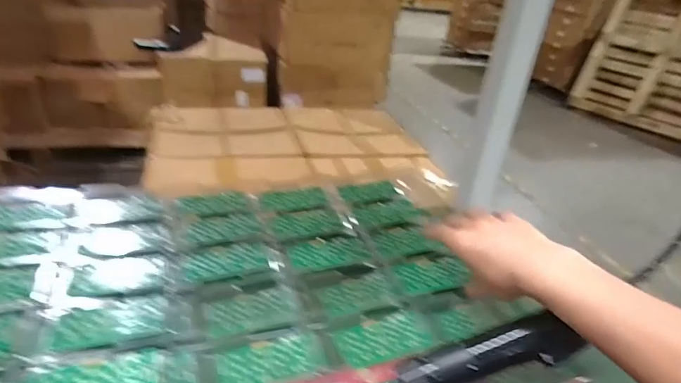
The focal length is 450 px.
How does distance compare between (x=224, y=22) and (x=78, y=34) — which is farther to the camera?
(x=224, y=22)

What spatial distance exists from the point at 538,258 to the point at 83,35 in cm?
238.5

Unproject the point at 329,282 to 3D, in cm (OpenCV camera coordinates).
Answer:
(-1.2, 10.4, 51.3)

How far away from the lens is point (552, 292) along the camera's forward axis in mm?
340

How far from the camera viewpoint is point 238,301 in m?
0.47

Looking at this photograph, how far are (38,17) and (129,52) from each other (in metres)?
0.38

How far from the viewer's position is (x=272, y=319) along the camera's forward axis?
1.472ft

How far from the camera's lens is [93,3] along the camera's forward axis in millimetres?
2120

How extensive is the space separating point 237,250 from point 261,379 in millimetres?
169

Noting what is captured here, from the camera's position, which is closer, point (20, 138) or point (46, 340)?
point (46, 340)

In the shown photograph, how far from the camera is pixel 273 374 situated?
0.40 m

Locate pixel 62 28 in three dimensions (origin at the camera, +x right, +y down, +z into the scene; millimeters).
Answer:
(-1274, -748, 2061)

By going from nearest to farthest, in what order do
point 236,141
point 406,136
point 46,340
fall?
1. point 46,340
2. point 236,141
3. point 406,136

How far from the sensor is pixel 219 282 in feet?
1.60

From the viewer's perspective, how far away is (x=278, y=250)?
0.53 m

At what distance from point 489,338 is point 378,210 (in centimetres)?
30.4

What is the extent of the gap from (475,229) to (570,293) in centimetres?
12.5

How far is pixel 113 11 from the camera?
2.14m

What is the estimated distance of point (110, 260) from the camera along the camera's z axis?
488 millimetres

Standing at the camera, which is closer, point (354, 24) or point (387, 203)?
point (387, 203)

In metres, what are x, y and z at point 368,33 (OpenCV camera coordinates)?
(0.145, -0.801, 2.278)

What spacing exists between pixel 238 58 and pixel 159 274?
191.7cm

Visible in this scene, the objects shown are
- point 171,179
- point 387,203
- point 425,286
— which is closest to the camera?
point 425,286
